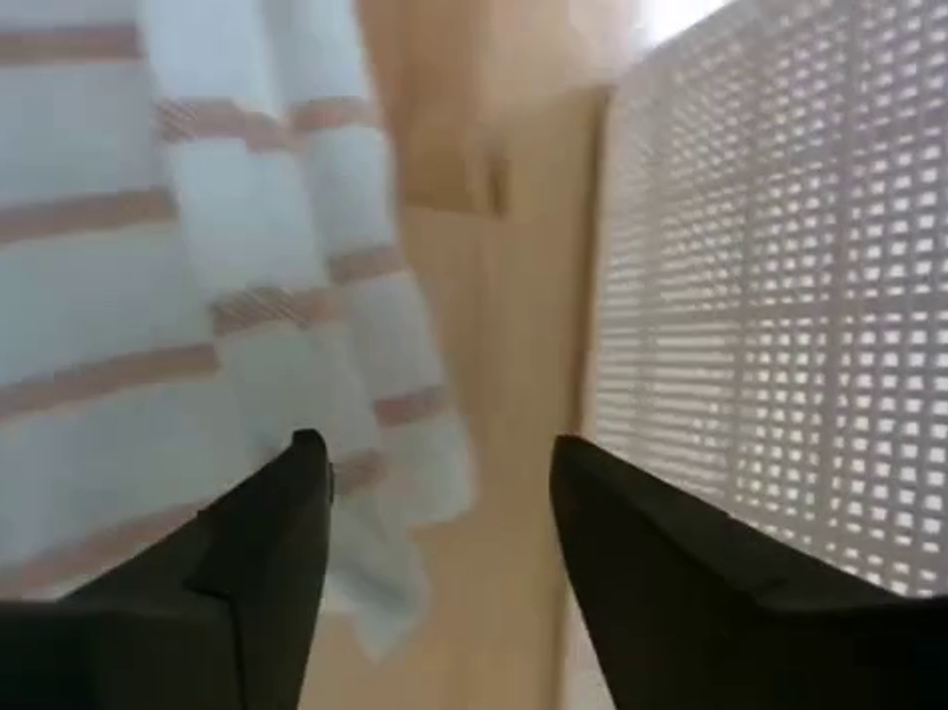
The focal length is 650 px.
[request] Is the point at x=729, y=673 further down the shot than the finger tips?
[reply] yes
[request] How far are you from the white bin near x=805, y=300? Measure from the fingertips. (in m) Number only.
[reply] 0.069
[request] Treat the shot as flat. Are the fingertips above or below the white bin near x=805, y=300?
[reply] below
